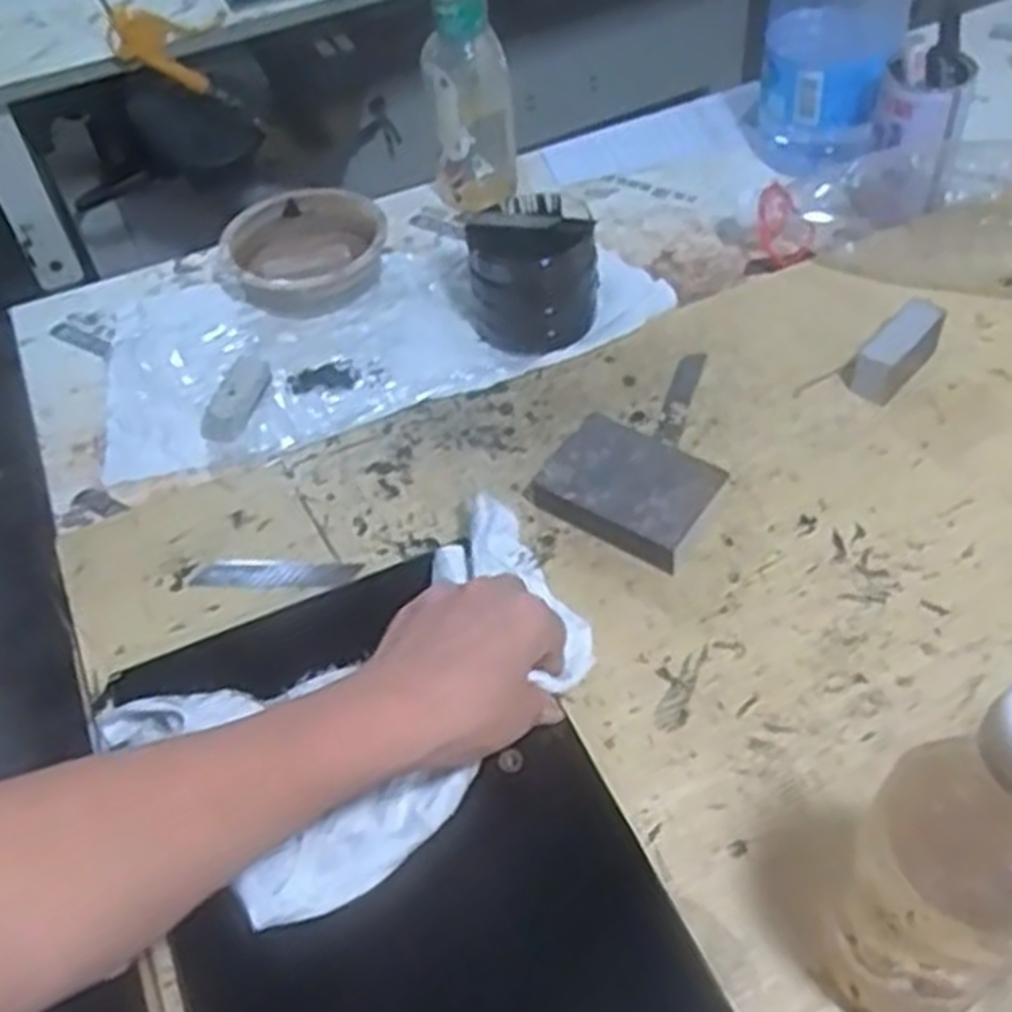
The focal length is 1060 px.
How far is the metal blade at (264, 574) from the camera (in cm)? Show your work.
Edges: (190, 574), (358, 574)
Actual size ≈ 10.2 cm
Apparent size = 358 - 190 = 168 px
Distance from the camera = focal length · actual size / apparent size = 1060 · 10.2 / 168 = 64.4 cm
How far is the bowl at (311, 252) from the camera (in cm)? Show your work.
Edges: (217, 252), (381, 252)
Actual size ≈ 13.1 cm
Apparent size = 381 - 217 = 164 px
Distance from the camera = focal length · actual size / apparent size = 1060 · 13.1 / 164 = 84.7 cm
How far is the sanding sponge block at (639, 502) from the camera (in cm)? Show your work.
Edges: (555, 451), (695, 523)
Actual size ≈ 9.5 cm
Apparent size = √((695 - 555)² + (523 - 451)²) = 157 px
Distance from the camera = focal length · actual size / apparent size = 1060 · 9.5 / 157 = 64.1 cm
